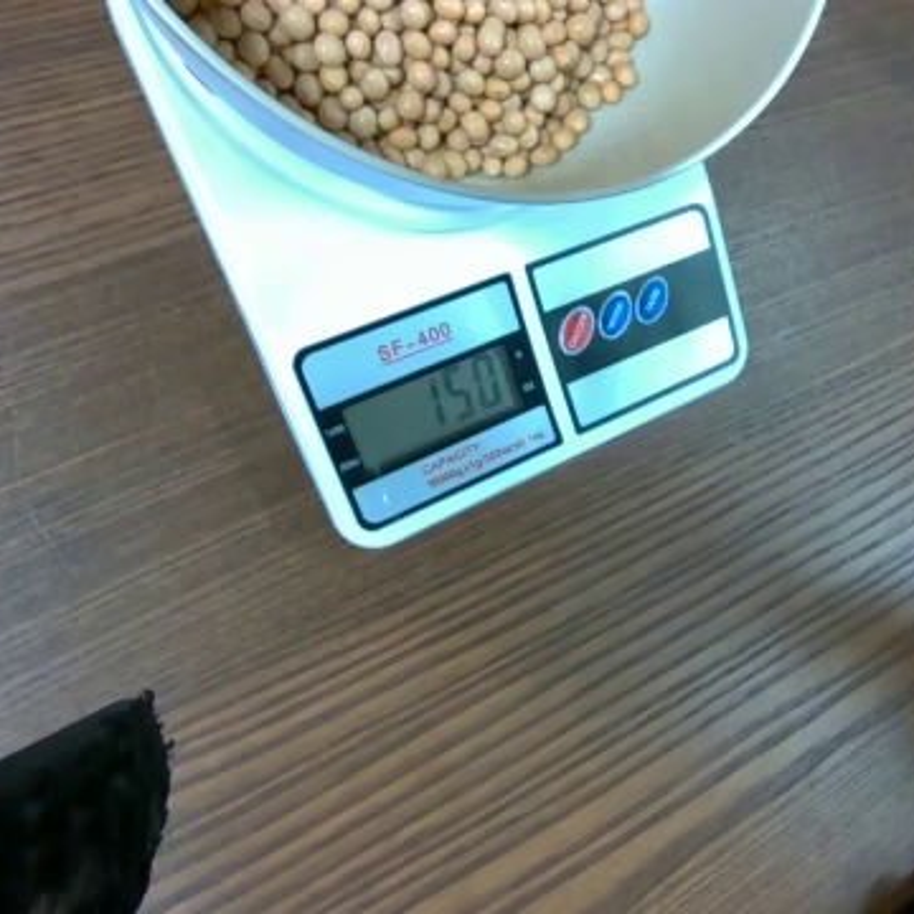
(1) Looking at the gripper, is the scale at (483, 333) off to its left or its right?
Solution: left
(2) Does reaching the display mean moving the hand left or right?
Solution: left
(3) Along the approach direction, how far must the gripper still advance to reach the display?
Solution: 149 millimeters
